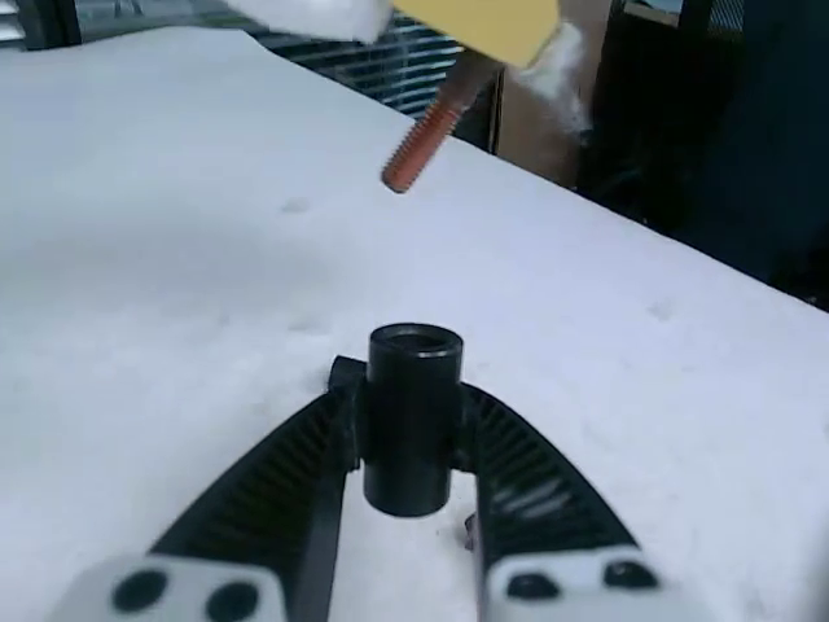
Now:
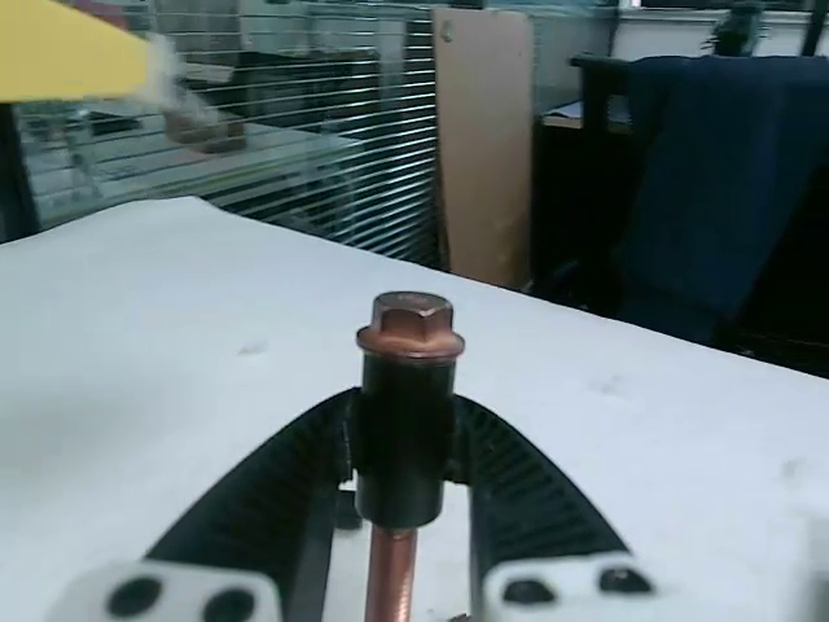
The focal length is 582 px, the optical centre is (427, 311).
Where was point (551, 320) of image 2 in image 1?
[606, 231]
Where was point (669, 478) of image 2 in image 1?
[705, 415]
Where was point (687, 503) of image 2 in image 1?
[720, 442]
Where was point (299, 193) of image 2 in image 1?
[348, 49]
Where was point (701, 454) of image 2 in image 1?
[743, 396]
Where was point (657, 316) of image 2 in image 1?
[715, 246]
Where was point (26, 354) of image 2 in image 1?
[57, 172]
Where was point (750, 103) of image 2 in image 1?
out of view
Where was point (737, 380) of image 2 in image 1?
[792, 327]
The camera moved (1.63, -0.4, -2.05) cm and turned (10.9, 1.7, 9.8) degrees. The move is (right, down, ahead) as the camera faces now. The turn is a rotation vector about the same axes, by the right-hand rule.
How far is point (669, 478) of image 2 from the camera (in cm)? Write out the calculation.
Same point in image 1: (705, 415)
Lens distortion: small
With the camera's turn undone = (705, 415) rotated by (-10.9, -1.7, -9.8) degrees = (720, 481)
Parallax in x = 720 - 669 = 51 px
Pixels from centre = 720 - 427 = 293 px
Depth = (focal length · move right - pixels from centre · move ahead) / parallax = (582 · 1.63 - 293 · (-2.05)) / 51 = (948.66 - (-600.65)) / 51 = 1549.31 / 51 = 30.4 cm
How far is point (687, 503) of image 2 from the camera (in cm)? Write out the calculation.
Same point in image 1: (720, 442)
Lens distortion: small
With the camera's turn undone = (720, 442) rotated by (-10.9, -1.7, -9.8) degrees = (742, 507)
Parallax in x = 742 - 687 = 55 px
Pixels from centre = 742 - 427 = 315 px
Depth = (focal length · move right - pixels from centre · move ahead) / parallax = (582 · 1.63 - 315 · (-2.05)) / 55 = (948.66 - (-645.75)) / 55 = 1594.41 / 55 = 29.0 cm
